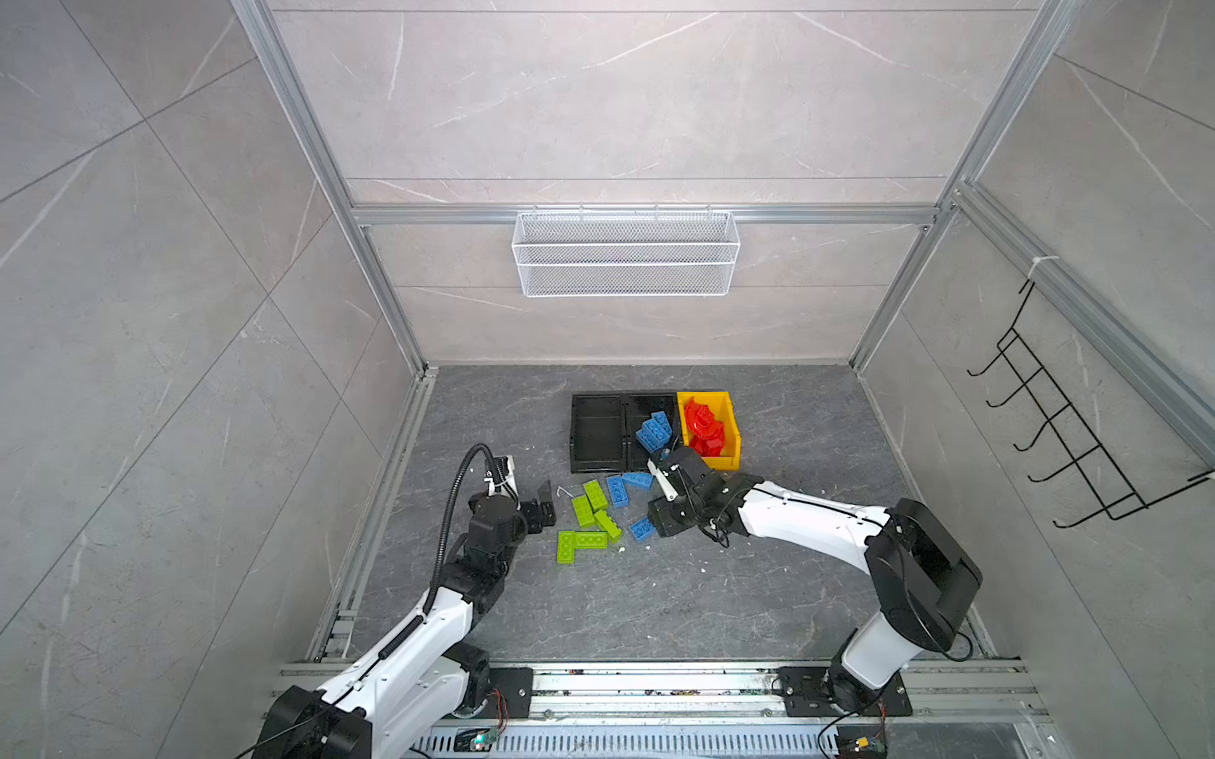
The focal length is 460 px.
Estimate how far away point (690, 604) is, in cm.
84.4
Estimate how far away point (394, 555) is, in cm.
90.7
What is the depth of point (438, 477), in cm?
101.8
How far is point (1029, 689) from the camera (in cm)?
76.8
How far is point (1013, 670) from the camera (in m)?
0.785
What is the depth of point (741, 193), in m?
0.920
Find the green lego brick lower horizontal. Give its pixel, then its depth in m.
(581, 540), 0.914 m
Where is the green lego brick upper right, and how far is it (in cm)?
(596, 497), 95.9 cm
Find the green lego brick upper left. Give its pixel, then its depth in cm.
(586, 517), 93.5 cm
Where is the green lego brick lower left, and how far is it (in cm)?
(566, 540), 92.0 cm
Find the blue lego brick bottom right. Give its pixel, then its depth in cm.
(660, 418), 108.5 cm
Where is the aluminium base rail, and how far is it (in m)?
(573, 705), 0.741 m
